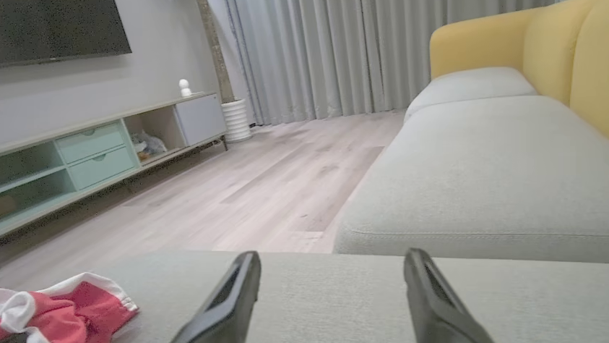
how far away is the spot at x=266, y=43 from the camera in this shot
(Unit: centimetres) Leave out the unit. 401.4
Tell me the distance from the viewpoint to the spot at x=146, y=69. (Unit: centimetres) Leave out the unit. 299.5
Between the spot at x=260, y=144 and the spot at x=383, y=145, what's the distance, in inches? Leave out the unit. 48.6
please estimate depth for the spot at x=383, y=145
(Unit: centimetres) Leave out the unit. 245.3
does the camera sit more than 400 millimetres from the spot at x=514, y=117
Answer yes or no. yes
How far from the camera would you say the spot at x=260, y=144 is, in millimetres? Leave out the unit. 3272
